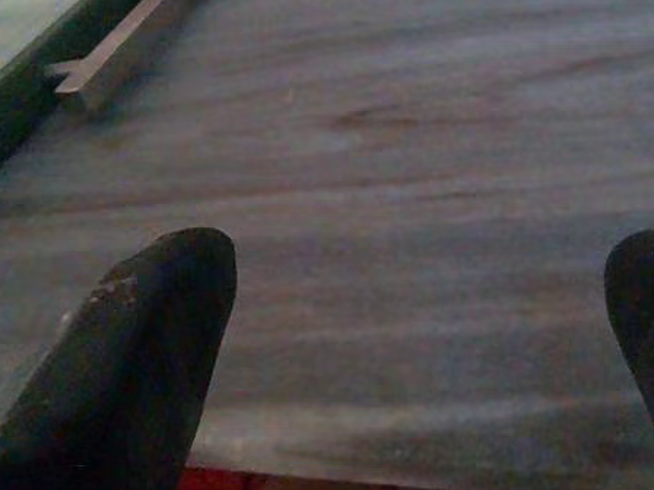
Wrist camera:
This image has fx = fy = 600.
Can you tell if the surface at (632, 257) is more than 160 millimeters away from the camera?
no
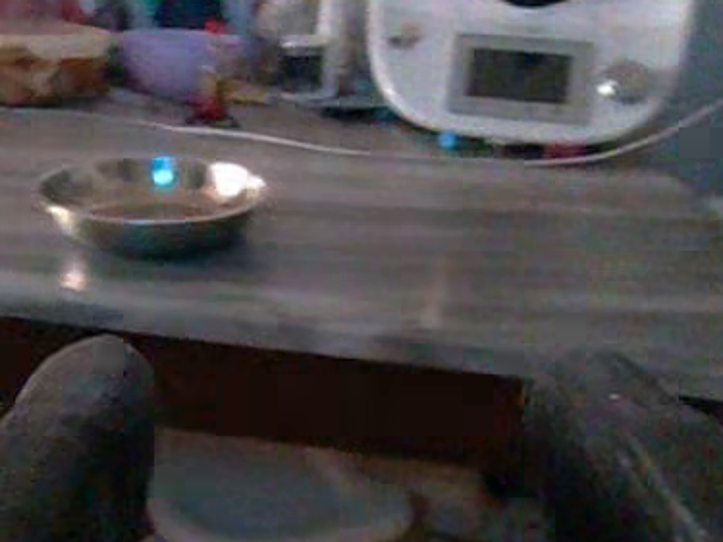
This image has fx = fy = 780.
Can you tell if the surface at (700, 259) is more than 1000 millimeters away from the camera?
no
